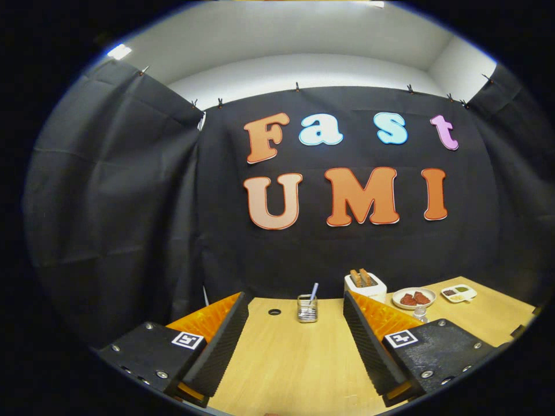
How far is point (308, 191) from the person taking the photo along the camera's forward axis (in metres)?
0.856

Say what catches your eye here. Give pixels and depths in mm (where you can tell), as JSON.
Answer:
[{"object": "small white tray", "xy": [458, 293]}, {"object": "small metal cup", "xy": [307, 309], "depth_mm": 570}, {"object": "white toaster", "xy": [365, 286], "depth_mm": 554}, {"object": "light wooden table", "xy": [292, 364]}]

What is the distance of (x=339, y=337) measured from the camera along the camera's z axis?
407mm

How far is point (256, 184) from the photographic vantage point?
925 millimetres

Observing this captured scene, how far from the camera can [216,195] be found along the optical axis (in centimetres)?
97.3

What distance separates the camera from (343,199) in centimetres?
81.1

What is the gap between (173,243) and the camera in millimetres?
812

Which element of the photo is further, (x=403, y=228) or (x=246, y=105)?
(x=246, y=105)

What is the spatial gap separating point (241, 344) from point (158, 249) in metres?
0.581

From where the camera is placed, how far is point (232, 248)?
0.933 meters

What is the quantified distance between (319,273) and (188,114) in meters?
1.251

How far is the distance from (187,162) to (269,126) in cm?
50.6

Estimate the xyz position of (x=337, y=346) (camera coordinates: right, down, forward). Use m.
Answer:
(0.151, 0.436, 0.365)

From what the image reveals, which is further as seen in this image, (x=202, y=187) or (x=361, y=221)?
(x=202, y=187)

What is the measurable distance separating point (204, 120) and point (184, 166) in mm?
424

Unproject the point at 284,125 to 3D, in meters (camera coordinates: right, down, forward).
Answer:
(0.028, -0.512, 0.931)

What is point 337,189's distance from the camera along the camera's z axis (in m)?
0.821

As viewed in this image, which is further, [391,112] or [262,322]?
[391,112]
